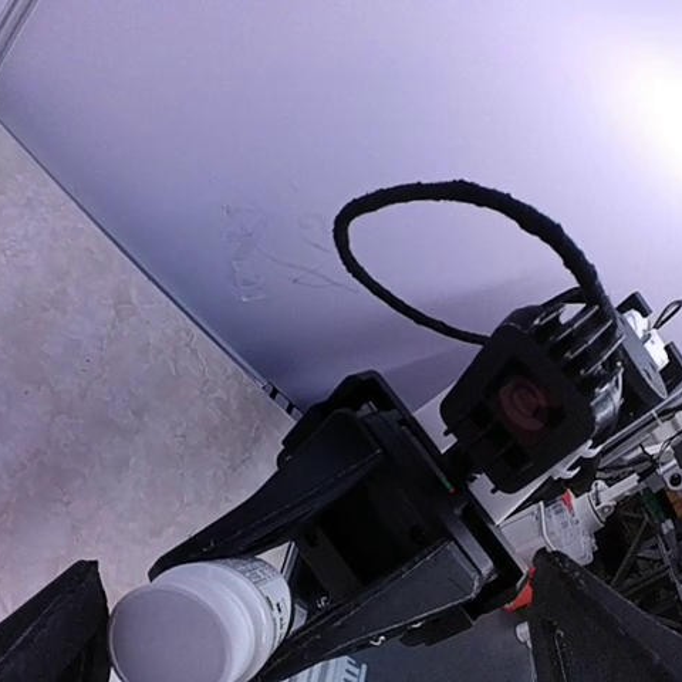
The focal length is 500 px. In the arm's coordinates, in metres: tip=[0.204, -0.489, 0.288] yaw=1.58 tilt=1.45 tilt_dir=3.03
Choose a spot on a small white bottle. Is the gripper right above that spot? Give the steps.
Small white bottle: pixel (208, 621)
Spot straight below the gripper: (264, 614)
Gap right in the picture ≈ -0.017 m
Gap up in the picture ≈ -0.009 m
Picture right, in the arm's axes = (cos(yaw), sin(yaw)) = (cos(1.58), sin(1.58)) = (-0.009, 1.000)
Picture up, in the arm's axes = (-sin(yaw), cos(yaw)) = (-1.000, -0.009)
Move = gap right × picture right + gap up × picture up = -0.017 × (-0.009, 1.000) + (-0.009) × (-1.000, -0.009) = (0.009, -0.017) m
Target = tip + move = (0.204, -0.489) + (0.009, -0.017) = (0.213, -0.506) m
Length of the move = √(0.009² + (-0.017)²) = 0.019 m
Lined up (within 0.02 m)? 0.019 < 0.02, so yes
